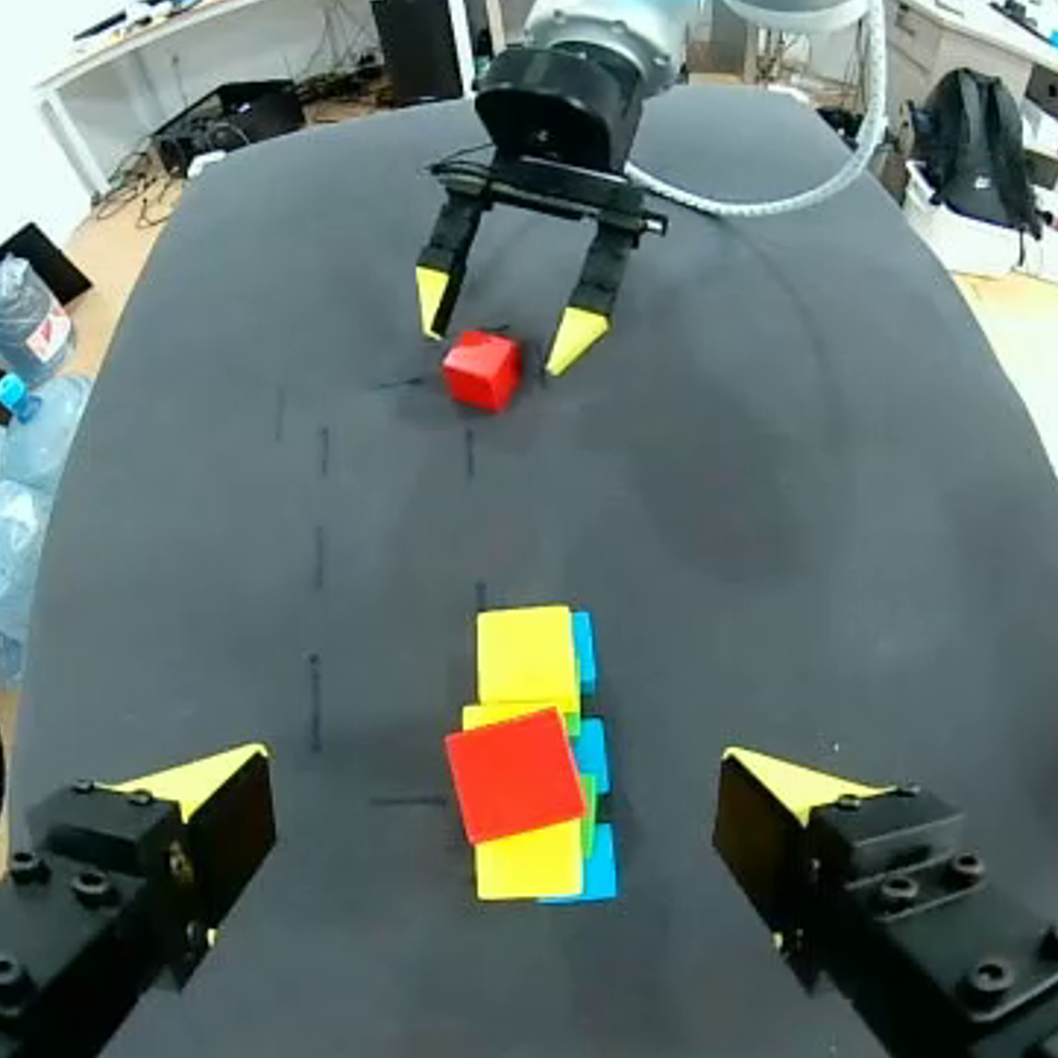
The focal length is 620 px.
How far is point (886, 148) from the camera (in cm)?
133.3
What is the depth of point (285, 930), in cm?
23.2
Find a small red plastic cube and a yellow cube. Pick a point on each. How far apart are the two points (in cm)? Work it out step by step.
Small red plastic cube: at (485, 359), depth ≈ 32.3 cm
Yellow cube: at (526, 643), depth ≈ 19.3 cm
Difference in the image plane ≈ 12.9 cm
Depth difference = 32.3 - 19.3 = 13.0 cm
Distance = √(difference in the image plane² + depth difference²) = √(12.9² + 13.0²) = 18.3 cm
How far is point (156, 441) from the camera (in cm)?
37.1
